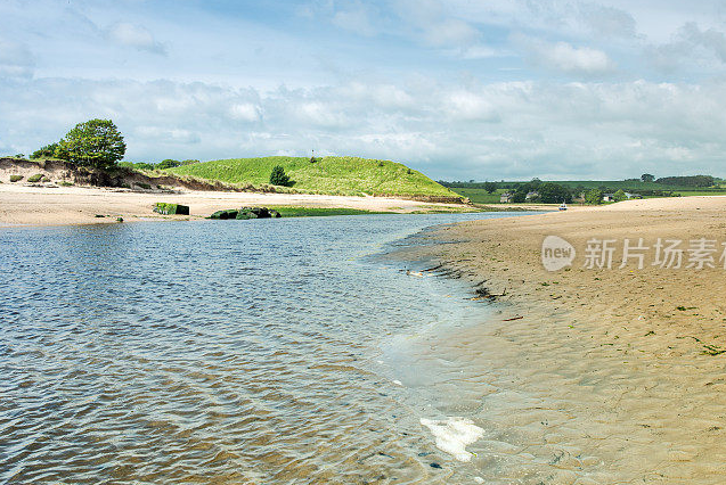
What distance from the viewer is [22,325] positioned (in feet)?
36.0

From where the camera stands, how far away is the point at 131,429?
242 inches

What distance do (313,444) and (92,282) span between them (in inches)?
533

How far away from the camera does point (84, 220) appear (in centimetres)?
4726

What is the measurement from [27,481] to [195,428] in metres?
1.77

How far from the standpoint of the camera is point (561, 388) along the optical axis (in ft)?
24.0

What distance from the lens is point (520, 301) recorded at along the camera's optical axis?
1321 cm

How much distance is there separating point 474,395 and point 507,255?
15278 mm

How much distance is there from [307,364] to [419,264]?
13.2m

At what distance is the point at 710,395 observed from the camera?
6714 millimetres

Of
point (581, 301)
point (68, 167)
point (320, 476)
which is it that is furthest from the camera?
point (68, 167)

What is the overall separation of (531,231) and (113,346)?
86.9 ft

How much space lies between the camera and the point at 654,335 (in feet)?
30.9

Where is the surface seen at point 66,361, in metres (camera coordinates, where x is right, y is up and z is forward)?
(-5.08, -2.05, 8.71)

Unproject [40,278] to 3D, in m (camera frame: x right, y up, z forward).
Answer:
(-10.87, -1.22, 17.14)

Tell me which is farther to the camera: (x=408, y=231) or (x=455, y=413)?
(x=408, y=231)

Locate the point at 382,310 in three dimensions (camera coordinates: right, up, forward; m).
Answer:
(0.47, -1.68, 12.89)

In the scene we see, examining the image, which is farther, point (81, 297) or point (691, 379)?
point (81, 297)

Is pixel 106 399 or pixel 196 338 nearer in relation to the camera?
pixel 106 399

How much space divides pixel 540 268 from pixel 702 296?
6163 mm

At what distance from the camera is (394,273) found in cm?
1904

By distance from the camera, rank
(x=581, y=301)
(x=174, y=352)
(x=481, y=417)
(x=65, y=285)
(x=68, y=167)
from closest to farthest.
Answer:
(x=481, y=417) < (x=174, y=352) < (x=581, y=301) < (x=65, y=285) < (x=68, y=167)

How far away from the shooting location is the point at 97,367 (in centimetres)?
841
